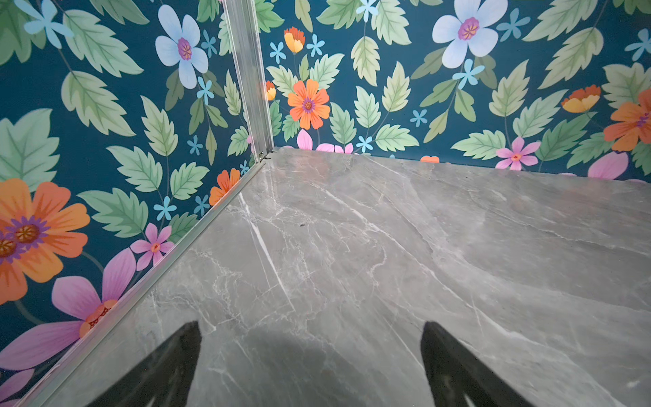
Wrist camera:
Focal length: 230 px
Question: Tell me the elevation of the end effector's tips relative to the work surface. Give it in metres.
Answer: 0.096

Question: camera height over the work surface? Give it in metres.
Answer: 0.194

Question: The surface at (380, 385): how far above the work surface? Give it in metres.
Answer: 0.000

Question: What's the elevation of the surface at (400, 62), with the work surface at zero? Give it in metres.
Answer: 0.139

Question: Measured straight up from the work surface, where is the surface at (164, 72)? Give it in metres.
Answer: 0.155

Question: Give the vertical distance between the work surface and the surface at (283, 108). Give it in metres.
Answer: 0.064

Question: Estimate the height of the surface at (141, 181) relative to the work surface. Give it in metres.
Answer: 0.055

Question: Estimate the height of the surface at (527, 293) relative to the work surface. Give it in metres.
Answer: 0.000

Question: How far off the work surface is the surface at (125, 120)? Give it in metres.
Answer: 0.120

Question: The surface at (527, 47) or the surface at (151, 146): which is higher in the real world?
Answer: surface at (527, 47)

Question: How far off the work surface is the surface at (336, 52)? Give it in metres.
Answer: 0.154

